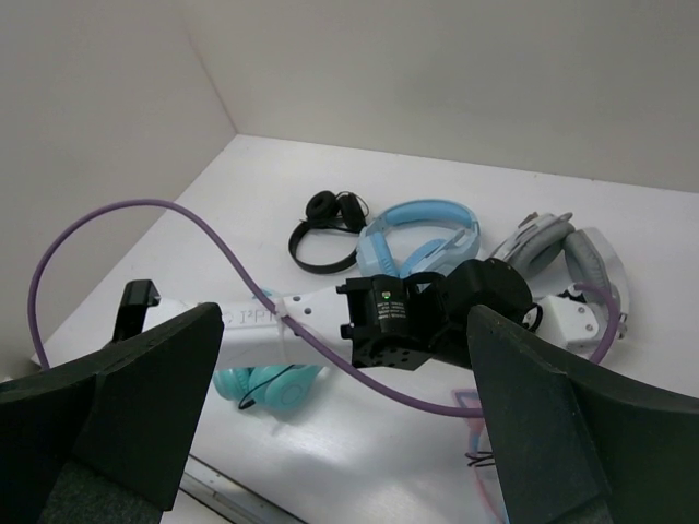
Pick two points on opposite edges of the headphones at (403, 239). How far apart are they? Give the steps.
Real size ≈ 19.0 cm
Edges: (358, 243), (479, 233)
Size in the image = sqrt((479 - 358)^2 + (243 - 233)^2) = 121 px
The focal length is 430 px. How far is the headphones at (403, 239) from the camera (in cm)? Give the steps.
Distance from the camera = focal length * real size / size in the image = 430 * 19.0 / 121 = 67.5 cm
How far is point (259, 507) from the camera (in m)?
0.556
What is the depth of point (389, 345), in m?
0.371
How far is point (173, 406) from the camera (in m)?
0.111
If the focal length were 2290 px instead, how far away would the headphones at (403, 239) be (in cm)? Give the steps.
Distance from the camera = focal length * real size / size in the image = 2290 * 19.0 / 121 = 359.6 cm
